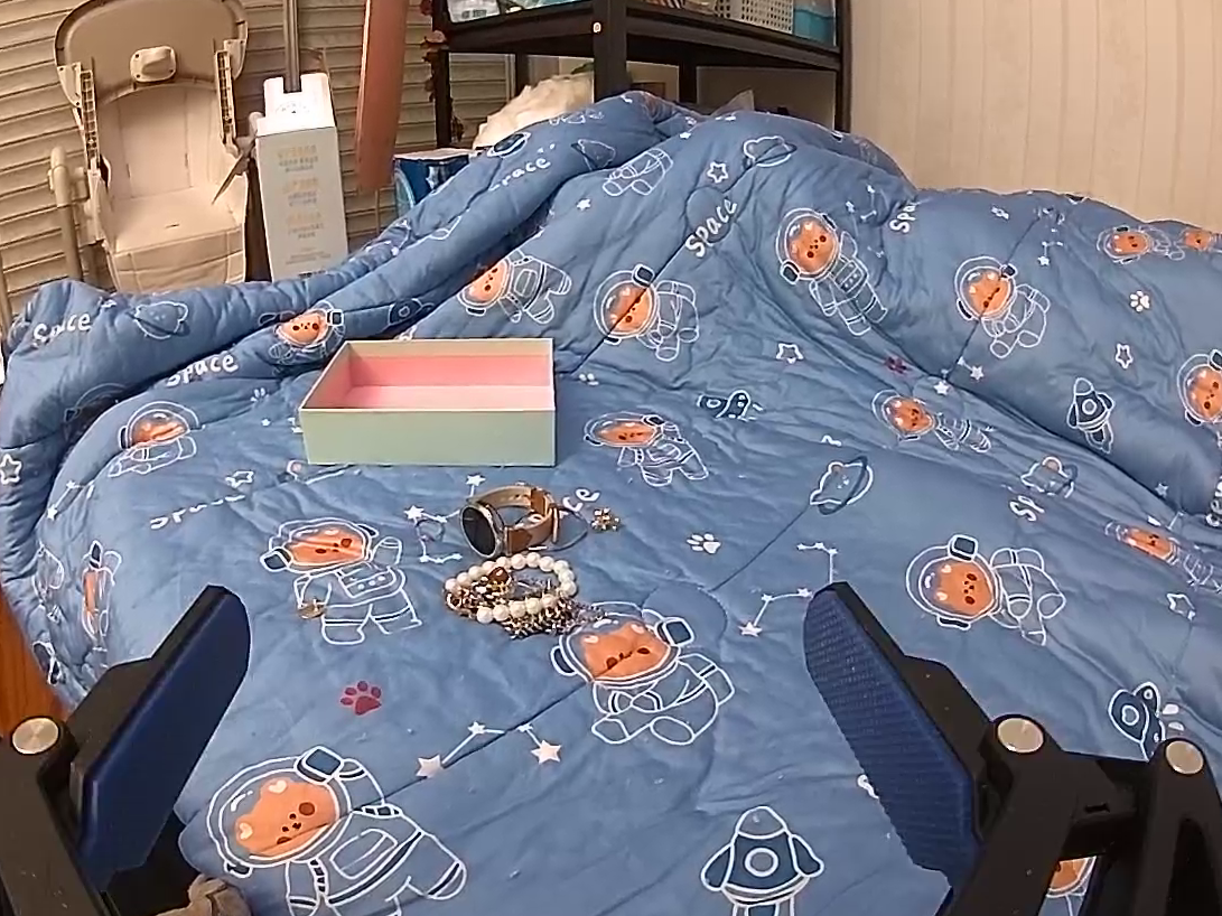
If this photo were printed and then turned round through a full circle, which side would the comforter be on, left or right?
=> Right
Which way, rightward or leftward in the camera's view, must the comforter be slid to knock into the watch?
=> Leftward
